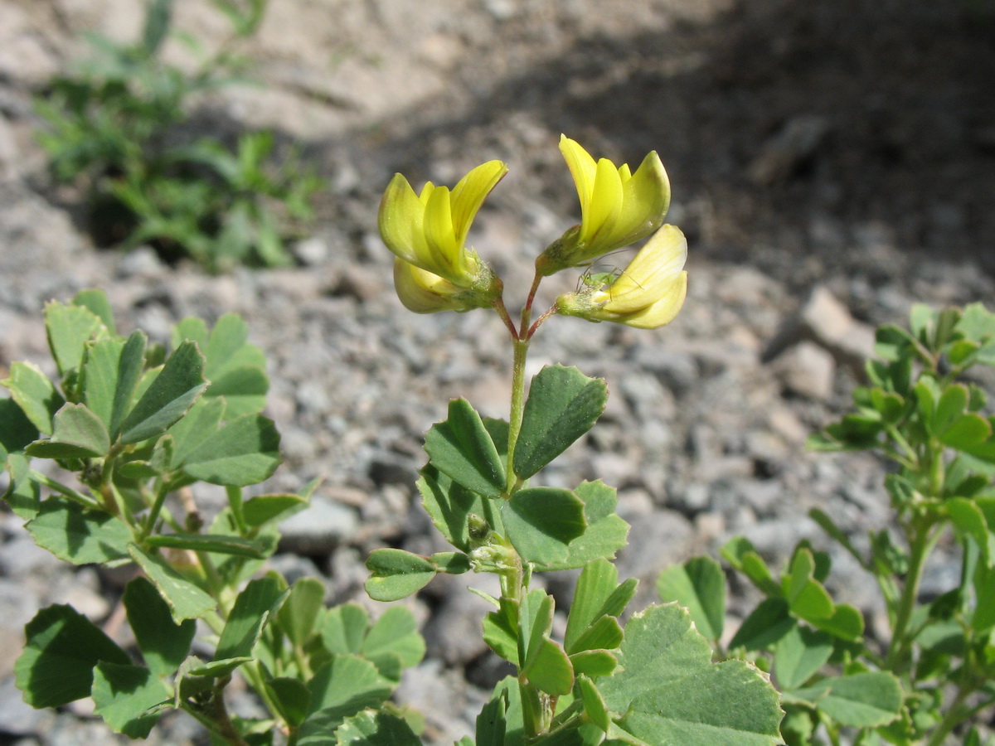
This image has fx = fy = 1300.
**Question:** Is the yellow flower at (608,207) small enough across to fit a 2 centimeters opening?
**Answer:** yes

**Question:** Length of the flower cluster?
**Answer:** about 2.1 centimeters

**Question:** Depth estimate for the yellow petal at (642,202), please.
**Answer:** about 8.8 centimeters

